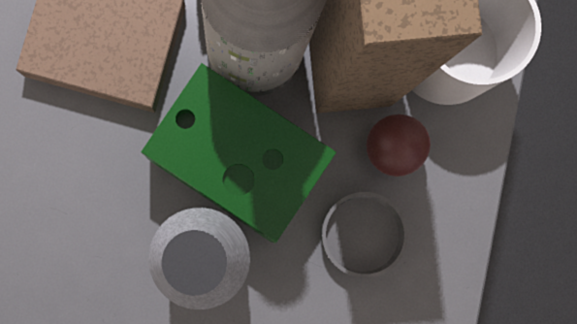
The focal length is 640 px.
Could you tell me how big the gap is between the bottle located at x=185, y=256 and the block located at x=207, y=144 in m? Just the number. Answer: 0.004
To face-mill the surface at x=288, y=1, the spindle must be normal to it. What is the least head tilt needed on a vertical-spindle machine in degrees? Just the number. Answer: 60
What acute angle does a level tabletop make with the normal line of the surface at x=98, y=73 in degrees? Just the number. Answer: 90
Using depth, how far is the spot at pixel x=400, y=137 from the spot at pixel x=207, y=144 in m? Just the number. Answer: 0.128
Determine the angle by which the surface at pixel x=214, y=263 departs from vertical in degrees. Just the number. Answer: 90
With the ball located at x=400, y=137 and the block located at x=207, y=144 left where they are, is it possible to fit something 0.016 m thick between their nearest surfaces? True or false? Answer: true
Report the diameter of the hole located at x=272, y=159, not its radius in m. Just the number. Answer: 0.014
